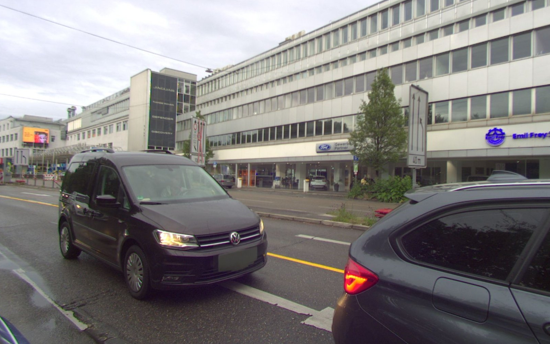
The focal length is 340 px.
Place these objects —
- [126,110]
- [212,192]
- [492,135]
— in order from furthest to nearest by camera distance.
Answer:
[126,110], [492,135], [212,192]

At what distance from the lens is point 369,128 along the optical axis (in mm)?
24321

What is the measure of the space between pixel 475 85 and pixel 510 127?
11.9 ft

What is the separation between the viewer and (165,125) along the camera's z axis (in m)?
60.9

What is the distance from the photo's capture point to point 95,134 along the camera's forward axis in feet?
264

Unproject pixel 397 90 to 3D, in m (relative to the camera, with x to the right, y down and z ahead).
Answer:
(9.96, -6.45, 27.41)

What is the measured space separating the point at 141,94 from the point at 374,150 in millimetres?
48793

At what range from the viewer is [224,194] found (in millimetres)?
5340

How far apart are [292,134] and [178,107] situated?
28127 mm

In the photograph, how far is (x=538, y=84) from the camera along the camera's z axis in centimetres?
2012

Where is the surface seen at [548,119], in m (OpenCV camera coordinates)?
(16.06, -2.98, 19.68)

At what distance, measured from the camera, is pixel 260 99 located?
138 ft

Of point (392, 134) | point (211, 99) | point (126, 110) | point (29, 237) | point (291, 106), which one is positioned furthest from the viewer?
point (126, 110)

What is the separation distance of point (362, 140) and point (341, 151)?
704 centimetres

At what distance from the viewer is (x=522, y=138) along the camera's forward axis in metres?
20.6

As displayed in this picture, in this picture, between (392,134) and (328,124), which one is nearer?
(392,134)

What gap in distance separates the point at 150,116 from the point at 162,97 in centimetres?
391

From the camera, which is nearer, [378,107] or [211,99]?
[378,107]

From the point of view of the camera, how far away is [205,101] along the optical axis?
61826 millimetres

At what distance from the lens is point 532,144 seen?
20.3 meters

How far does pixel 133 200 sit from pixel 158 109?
59898 mm

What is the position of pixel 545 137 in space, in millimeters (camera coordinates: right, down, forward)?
(15922, -1964, 19761)

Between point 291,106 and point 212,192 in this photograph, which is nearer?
point 212,192
